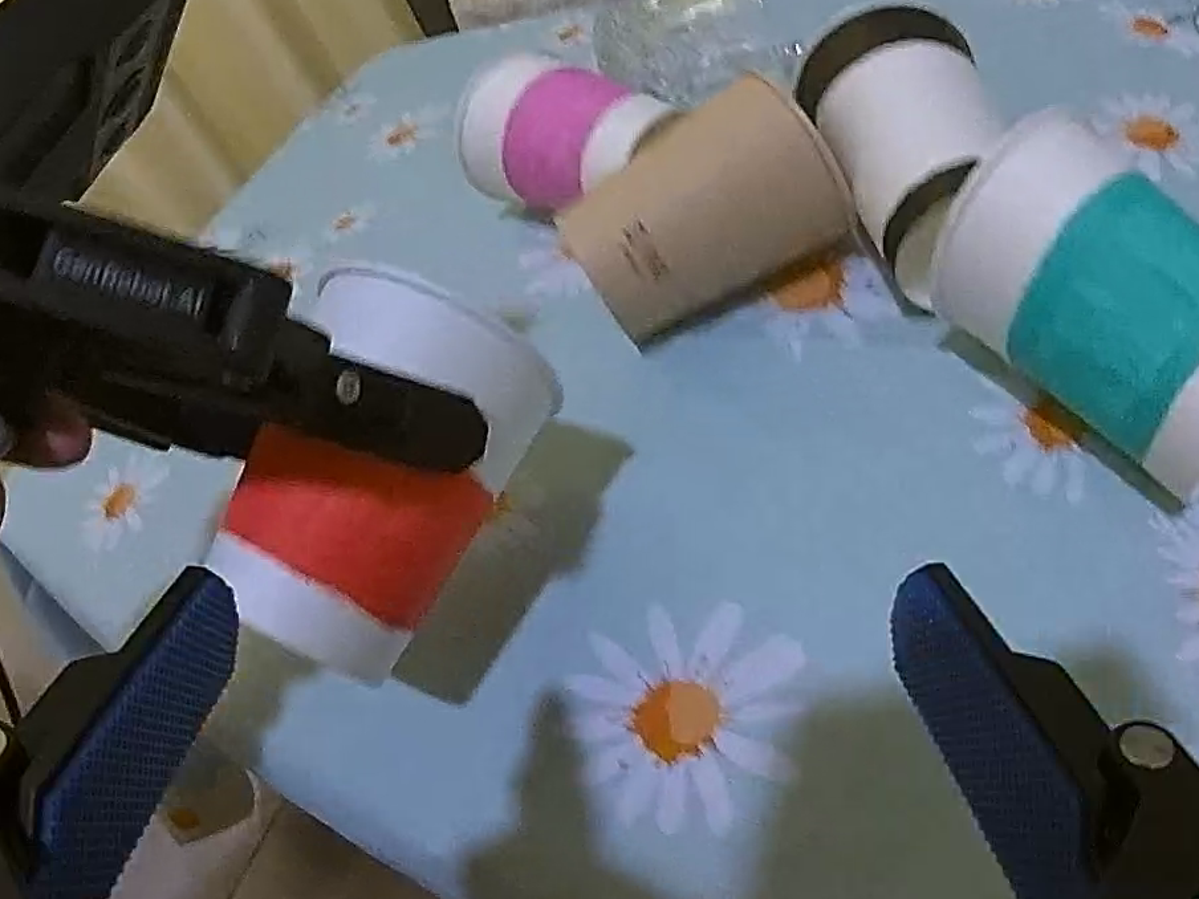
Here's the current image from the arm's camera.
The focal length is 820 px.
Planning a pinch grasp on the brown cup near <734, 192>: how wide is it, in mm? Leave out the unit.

58

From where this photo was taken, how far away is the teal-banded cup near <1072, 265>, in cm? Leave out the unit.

16.4

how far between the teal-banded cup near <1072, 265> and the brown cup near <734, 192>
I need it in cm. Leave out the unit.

11.3

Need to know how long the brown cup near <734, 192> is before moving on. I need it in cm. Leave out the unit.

8.7

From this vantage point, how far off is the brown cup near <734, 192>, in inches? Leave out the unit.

9.9

